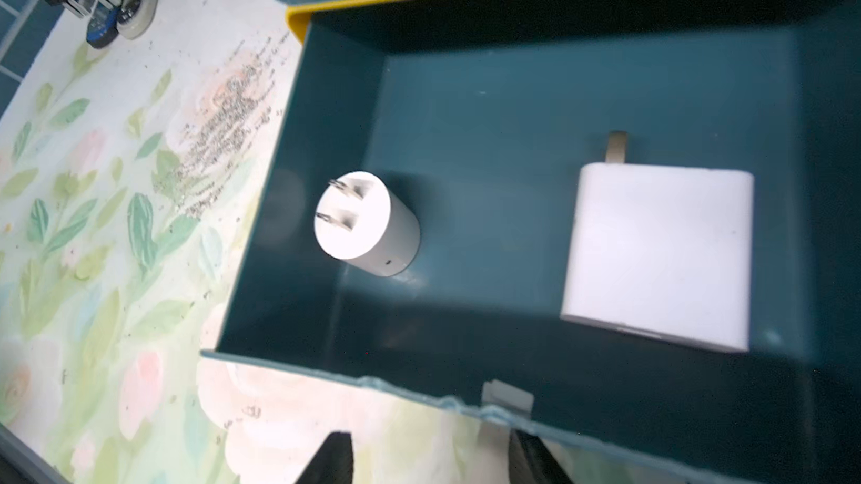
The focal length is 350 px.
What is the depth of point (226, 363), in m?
0.188
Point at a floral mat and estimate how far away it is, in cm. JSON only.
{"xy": [74, 242], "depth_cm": 26.8}
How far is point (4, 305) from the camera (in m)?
0.275
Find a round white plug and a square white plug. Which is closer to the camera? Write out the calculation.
Round white plug: pixel (366, 225), depth ~ 13.5 cm
Square white plug: pixel (657, 252), depth ~ 10.2 cm
Depths: 10.2 < 13.5
Answer: square white plug
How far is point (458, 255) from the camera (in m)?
0.152
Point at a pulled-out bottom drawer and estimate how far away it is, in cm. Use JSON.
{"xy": [337, 95], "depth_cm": 16.0}
